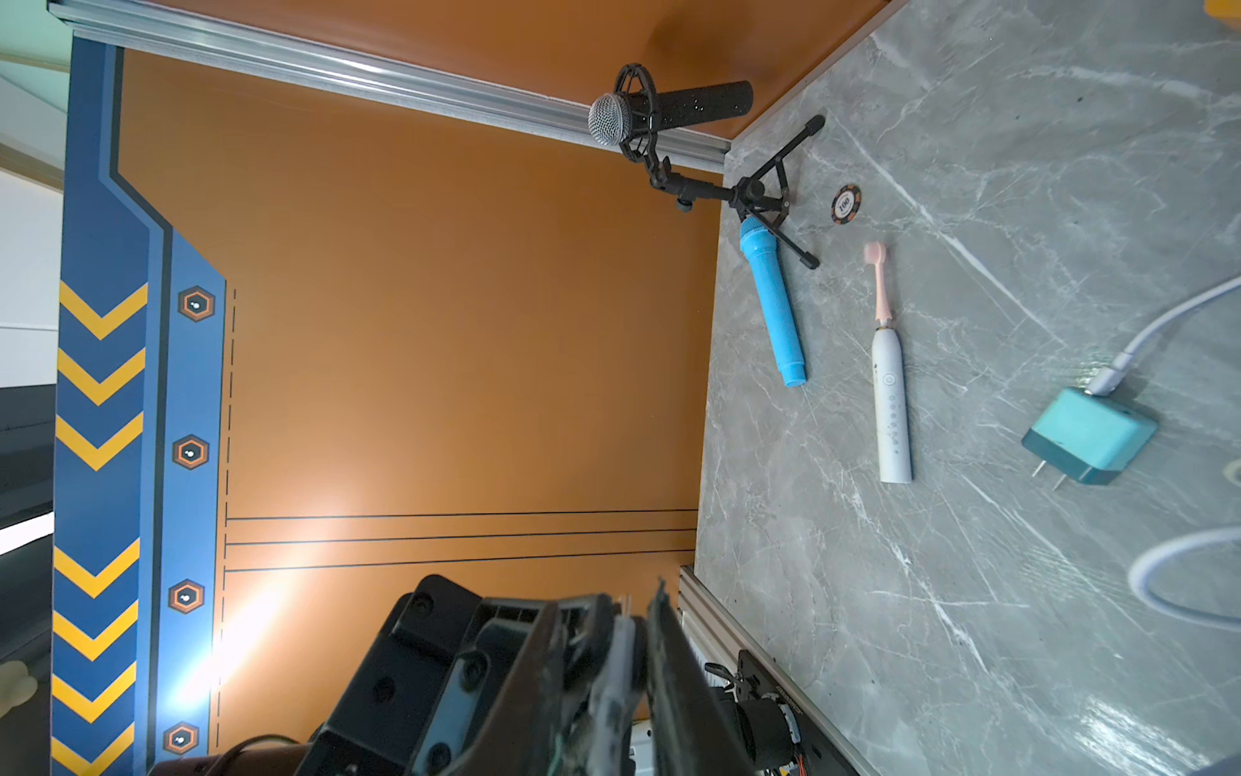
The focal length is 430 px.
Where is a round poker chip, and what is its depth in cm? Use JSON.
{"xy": [847, 203], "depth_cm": 48.8}
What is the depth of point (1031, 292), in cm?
31.9
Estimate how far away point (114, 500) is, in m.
0.595
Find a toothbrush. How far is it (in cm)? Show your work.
Location: (885, 348)
Opposite edges: (879, 242), (896, 483)
Apparent size = sqrt((896 - 879)^2 + (483 - 242)^2) = 242 px
Physical size ≈ 21.5 cm
Depth = focal length * physical size / apparent size = 430 * 21.5 / 242 = 38.2 cm
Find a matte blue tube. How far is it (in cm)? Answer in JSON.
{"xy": [756, 238], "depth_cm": 58.6}
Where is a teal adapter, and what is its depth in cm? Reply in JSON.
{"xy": [1088, 434], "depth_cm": 26.7}
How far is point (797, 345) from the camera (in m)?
0.540
